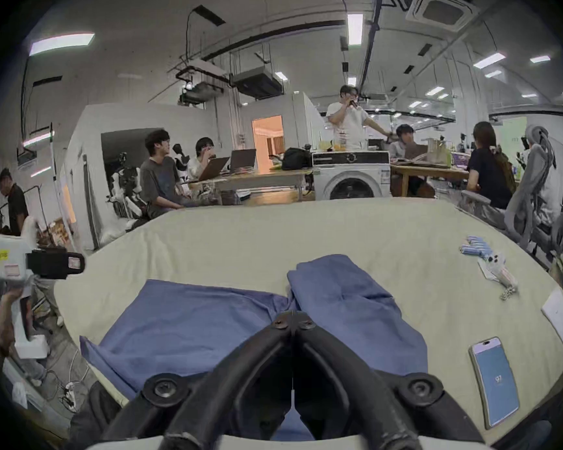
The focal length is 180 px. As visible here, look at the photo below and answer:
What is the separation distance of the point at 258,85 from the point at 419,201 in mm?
5595

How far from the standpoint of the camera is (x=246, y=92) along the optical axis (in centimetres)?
477.1

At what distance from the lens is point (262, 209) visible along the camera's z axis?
103.8 cm

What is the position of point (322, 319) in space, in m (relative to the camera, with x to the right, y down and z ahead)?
(0.065, 0.149, 0.262)

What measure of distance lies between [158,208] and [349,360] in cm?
191.0

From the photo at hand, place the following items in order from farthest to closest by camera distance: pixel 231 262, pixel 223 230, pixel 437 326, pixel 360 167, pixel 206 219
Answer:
1. pixel 360 167
2. pixel 206 219
3. pixel 223 230
4. pixel 231 262
5. pixel 437 326

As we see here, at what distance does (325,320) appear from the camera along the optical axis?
0.259 meters

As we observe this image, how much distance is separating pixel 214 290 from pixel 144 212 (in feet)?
10.032

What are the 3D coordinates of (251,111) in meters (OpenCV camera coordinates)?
(-1.114, -4.039, 5.751)

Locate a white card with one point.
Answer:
(562,324)

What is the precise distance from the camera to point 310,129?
5945 millimetres

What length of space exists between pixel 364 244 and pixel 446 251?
25.2cm

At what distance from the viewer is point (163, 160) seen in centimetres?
158.6

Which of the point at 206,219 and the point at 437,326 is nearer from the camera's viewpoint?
the point at 437,326

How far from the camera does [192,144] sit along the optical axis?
4956mm

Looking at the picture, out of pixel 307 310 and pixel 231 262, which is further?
pixel 231 262

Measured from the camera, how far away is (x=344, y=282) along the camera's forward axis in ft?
1.067

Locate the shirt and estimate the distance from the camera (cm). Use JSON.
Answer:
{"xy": [198, 316], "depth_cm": 30.6}

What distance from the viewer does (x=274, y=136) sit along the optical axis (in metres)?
6.079

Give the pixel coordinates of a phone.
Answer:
(493,380)
